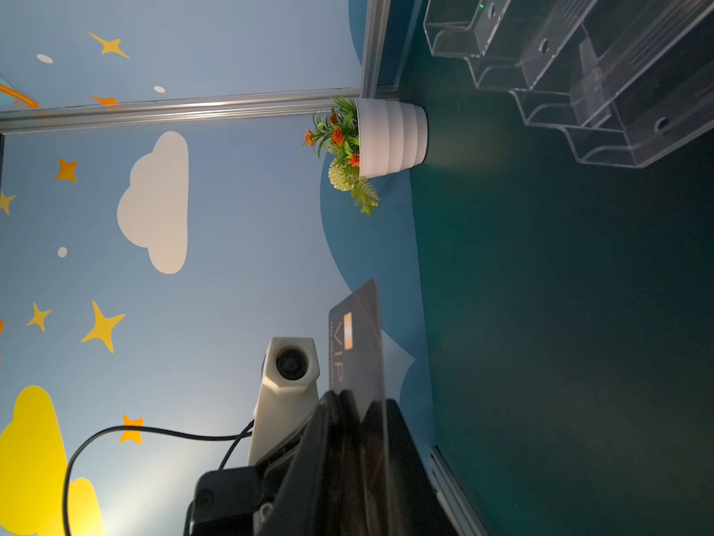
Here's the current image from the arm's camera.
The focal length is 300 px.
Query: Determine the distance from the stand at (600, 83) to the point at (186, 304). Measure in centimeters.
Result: 73.3 cm
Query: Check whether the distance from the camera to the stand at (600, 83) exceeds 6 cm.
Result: yes
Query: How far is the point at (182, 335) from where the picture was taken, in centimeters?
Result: 65.5 cm
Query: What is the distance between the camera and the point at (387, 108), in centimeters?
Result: 47.8 cm
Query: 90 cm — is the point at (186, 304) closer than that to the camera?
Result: yes
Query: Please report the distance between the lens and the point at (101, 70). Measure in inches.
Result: 21.4 in
